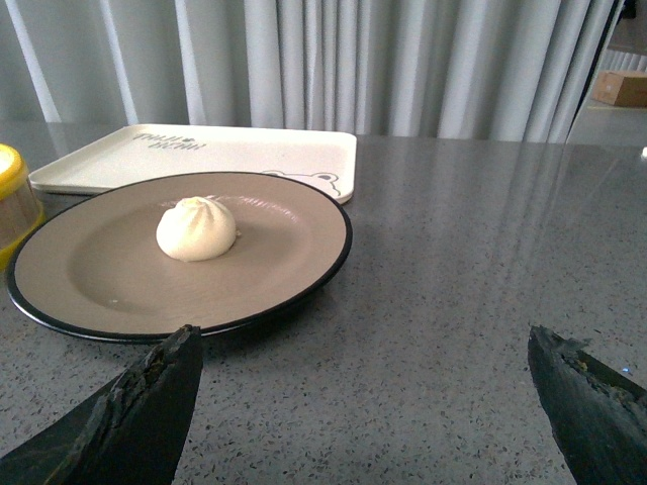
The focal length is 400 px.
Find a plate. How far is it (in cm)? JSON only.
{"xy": [284, 244], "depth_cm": 31.4}
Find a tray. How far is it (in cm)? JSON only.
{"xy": [254, 152], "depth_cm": 60.6}
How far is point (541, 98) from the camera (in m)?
0.661
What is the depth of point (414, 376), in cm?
23.8
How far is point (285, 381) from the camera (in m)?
0.232
